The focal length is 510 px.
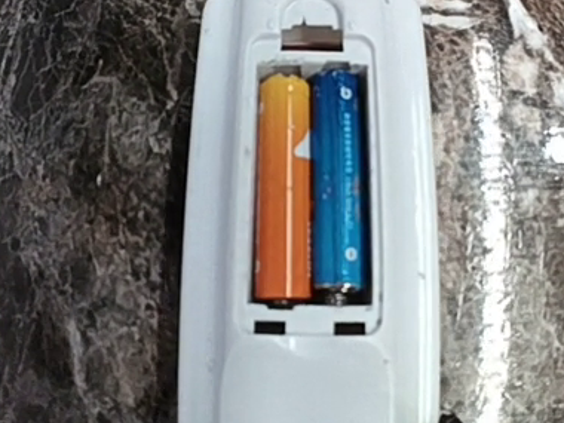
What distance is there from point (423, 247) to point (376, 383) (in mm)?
26

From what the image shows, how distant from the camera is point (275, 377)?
0.083 metres

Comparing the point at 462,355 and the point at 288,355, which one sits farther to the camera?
the point at 462,355

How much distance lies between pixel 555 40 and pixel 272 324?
0.104 m

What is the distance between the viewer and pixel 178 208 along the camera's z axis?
0.379ft

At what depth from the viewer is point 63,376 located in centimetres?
11.1

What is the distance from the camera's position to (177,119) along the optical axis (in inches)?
4.67

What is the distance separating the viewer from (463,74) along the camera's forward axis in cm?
11.8

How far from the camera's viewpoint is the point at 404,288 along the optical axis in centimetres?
8.7

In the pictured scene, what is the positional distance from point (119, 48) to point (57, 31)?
2.1cm

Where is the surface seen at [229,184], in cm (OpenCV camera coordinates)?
(-0.9, -0.5, 9.1)

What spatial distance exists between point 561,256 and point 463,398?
0.041 m

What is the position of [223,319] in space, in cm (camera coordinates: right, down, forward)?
(-1.0, 1.9, 8.7)

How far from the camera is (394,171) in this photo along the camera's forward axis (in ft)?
0.299

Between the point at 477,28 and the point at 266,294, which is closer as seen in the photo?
the point at 266,294

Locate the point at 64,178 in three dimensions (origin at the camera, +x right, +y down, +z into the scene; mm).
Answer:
(-54, -7, 118)

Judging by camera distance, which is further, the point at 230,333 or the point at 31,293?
the point at 31,293

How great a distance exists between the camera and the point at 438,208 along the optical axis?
0.113m

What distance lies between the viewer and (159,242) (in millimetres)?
115

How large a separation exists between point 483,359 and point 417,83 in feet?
0.210

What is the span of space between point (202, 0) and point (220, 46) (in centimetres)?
3.4
